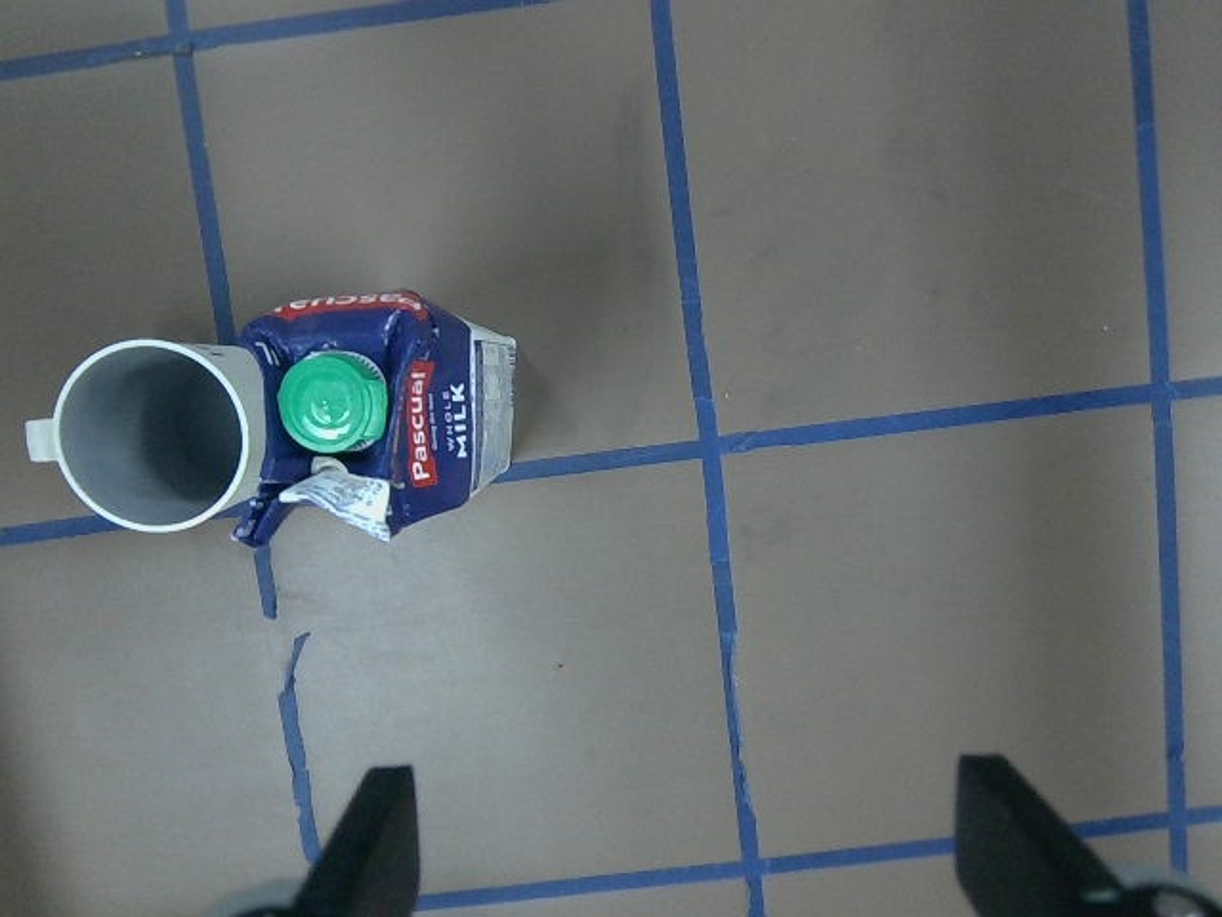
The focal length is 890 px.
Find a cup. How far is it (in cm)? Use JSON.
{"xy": [151, 438], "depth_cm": 44.8}
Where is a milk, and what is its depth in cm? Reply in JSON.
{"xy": [382, 409], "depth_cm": 33.4}
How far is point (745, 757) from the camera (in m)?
0.493
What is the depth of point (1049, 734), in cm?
49.0
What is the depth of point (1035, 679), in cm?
48.6
